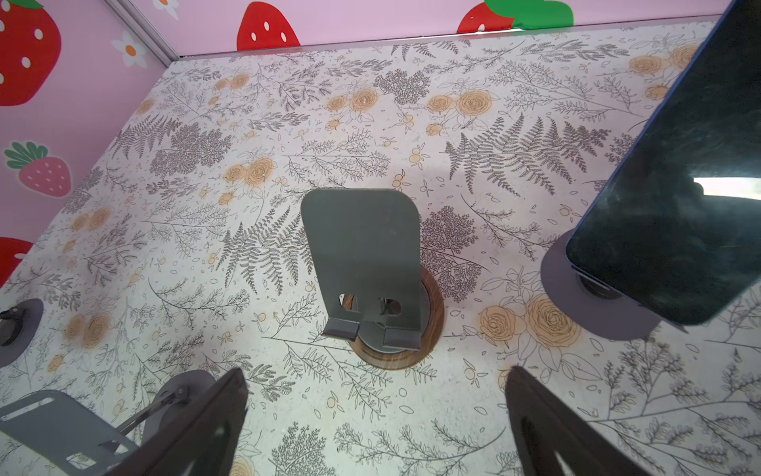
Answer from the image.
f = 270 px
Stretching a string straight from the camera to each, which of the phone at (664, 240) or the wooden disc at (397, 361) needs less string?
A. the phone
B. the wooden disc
A. the phone
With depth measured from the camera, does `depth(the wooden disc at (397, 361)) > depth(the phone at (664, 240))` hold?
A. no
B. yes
B. yes
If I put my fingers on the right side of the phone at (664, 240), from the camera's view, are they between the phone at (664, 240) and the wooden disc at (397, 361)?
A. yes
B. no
B. no
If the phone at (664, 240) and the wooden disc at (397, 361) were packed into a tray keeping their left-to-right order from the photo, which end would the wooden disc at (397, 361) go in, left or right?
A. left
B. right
A. left
